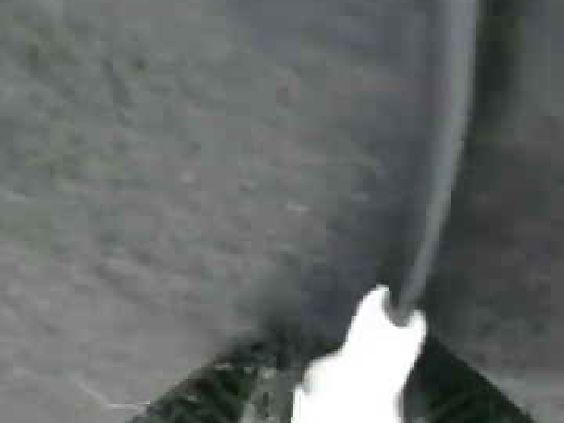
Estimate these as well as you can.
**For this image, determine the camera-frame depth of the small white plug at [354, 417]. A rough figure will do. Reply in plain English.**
Looking through the camera, the small white plug at [354, 417] is about 11 cm away.

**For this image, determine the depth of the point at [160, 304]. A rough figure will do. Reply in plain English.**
Looking through the camera, the point at [160, 304] is about 12 cm away.

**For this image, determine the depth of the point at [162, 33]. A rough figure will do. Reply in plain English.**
Looking through the camera, the point at [162, 33] is about 8 cm away.

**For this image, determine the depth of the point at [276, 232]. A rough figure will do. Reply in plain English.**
Looking through the camera, the point at [276, 232] is about 10 cm away.

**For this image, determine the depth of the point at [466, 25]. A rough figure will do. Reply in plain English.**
Looking through the camera, the point at [466, 25] is about 7 cm away.

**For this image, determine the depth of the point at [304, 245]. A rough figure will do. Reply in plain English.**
Looking through the camera, the point at [304, 245] is about 10 cm away.

